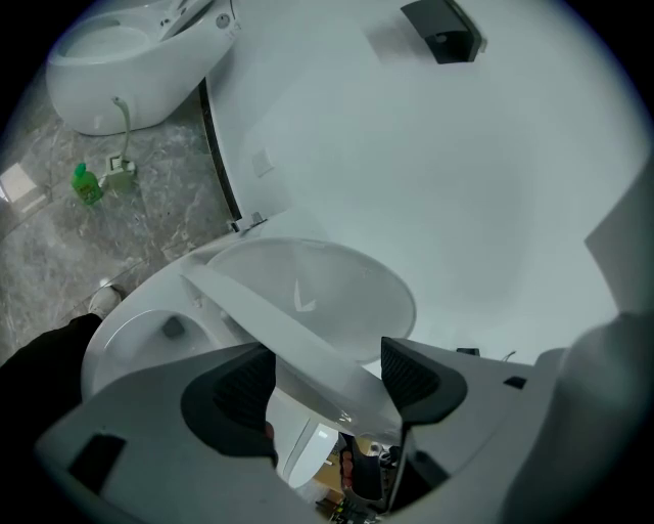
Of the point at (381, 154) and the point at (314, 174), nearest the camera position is the point at (381, 154).
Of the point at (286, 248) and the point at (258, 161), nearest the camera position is the point at (286, 248).
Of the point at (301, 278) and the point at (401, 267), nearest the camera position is the point at (301, 278).
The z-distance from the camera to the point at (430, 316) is 0.49 m.
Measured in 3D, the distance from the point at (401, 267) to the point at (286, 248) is 0.39 m.
